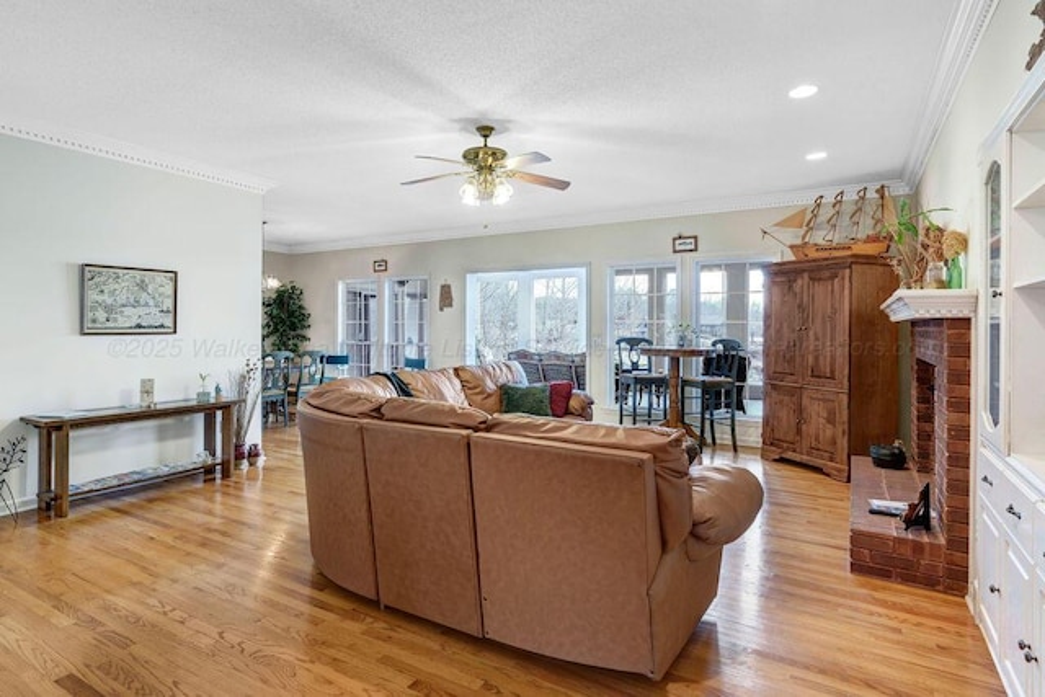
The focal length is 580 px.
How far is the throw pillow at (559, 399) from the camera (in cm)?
540.2
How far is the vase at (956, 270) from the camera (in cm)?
298.0
